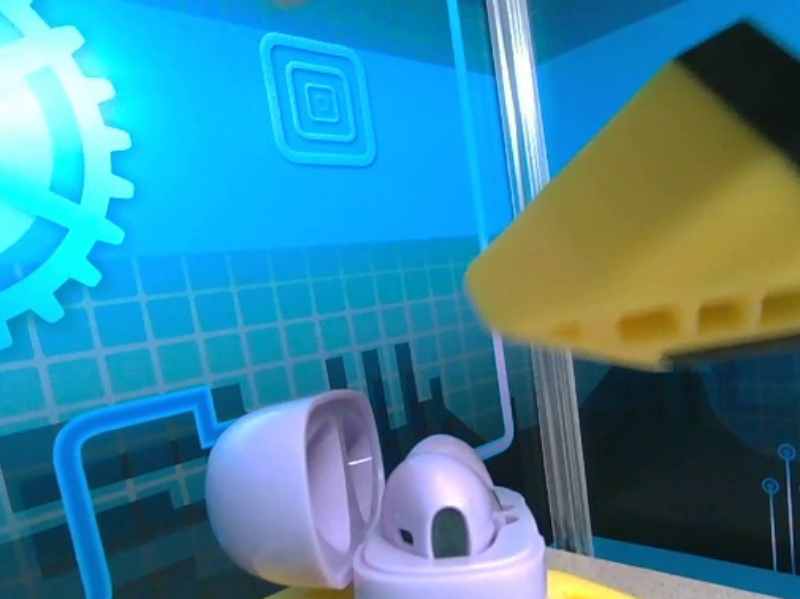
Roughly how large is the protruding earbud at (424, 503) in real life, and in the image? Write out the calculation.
True size: about 1.1 cm
Edge pixels: (382, 503), (495, 503)
Size in pixels = 495 - 382 = 113 px
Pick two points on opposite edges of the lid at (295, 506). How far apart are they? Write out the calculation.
True size: about 2.0 cm
Edge pixels: (295, 401), (295, 585)
Size in pixels = 585 - 401 = 184 px
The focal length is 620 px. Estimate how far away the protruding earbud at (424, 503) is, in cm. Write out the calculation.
Depth = focal length * true size / size in pixels = 620 * 1.1 / 113 = 6.0 cm
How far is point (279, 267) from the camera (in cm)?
54.9
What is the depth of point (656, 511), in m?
0.757
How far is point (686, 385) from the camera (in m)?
0.697
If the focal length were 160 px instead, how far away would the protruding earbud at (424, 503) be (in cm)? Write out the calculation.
Depth = focal length * true size / size in pixels = 160 * 1.1 / 113 = 1.6 cm
